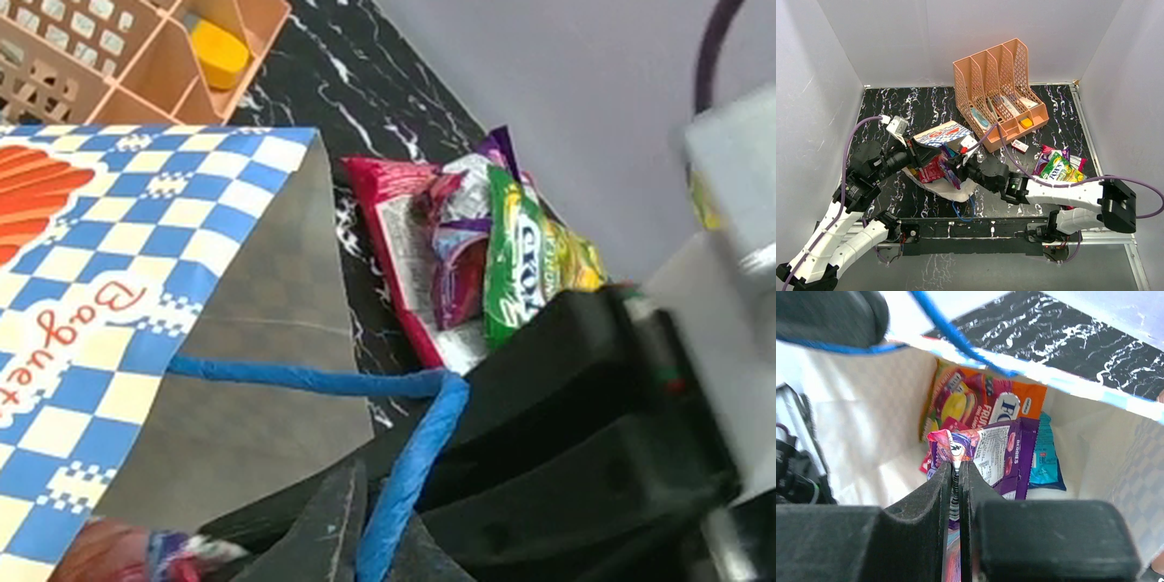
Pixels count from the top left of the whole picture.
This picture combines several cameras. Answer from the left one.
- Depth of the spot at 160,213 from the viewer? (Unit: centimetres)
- 22.6 centimetres
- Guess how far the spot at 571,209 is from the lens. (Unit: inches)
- 34.4 inches
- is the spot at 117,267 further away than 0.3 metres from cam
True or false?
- false
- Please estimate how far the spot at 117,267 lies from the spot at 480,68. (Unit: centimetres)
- 71.3 centimetres
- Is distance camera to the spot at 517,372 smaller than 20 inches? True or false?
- true
